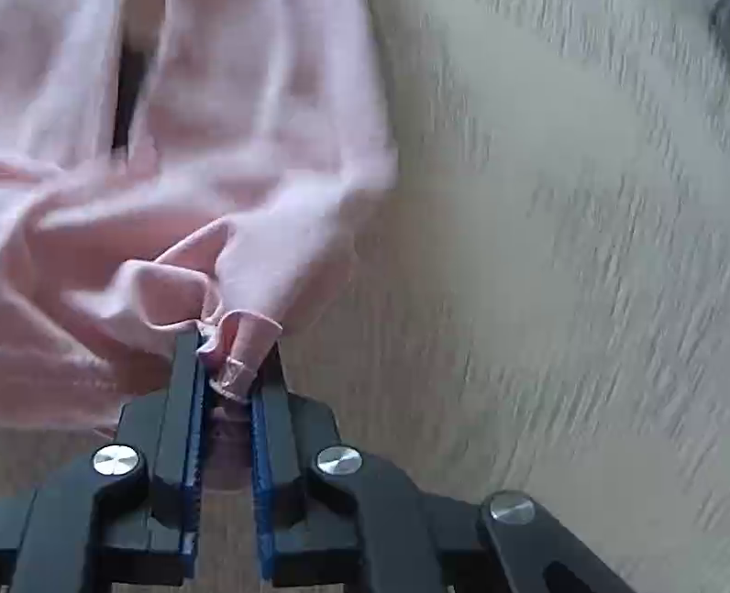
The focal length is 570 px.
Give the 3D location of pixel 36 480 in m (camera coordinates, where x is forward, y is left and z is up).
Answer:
(0.139, 0.091, -0.058)

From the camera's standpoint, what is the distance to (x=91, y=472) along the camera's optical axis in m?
0.071

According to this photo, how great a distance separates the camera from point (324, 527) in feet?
0.248

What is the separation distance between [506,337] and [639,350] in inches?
2.51

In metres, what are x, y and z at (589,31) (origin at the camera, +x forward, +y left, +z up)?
(0.290, -0.141, 0.145)

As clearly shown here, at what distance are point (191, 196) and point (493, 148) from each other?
0.135 metres

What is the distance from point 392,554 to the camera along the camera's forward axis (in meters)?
0.066

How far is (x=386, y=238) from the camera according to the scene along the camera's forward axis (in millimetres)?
201

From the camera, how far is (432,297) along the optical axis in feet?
0.644

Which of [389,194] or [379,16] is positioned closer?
[389,194]

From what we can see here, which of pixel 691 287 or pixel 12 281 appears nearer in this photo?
pixel 12 281

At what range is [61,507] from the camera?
0.209 feet

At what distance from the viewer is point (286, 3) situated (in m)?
0.221

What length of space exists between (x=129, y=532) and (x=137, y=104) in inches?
6.60

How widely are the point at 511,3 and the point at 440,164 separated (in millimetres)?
137

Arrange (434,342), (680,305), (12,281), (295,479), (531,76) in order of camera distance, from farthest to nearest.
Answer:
1. (531,76)
2. (680,305)
3. (434,342)
4. (12,281)
5. (295,479)

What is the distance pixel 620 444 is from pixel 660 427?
0.023 m

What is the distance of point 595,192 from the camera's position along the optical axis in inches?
9.32

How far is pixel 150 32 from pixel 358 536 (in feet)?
0.699

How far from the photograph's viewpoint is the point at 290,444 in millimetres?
86

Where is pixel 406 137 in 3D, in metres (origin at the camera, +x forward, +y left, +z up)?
(0.222, -0.018, 0.063)

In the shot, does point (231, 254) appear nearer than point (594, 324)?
Yes

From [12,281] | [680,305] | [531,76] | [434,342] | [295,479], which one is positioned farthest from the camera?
[531,76]
